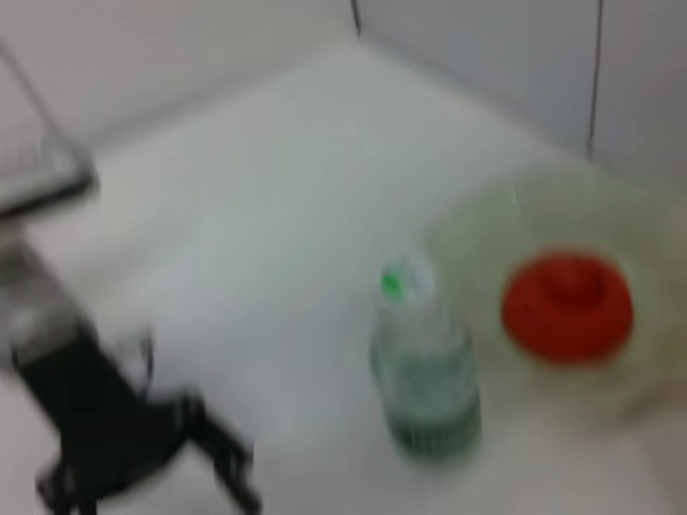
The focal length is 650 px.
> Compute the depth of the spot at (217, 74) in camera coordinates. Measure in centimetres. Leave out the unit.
80.7
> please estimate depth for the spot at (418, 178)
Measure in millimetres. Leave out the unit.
661
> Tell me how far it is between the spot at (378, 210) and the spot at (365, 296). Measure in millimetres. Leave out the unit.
115
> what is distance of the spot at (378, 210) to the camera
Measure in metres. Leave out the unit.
0.637
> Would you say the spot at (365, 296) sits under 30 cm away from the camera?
No.
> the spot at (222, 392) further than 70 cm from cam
No.
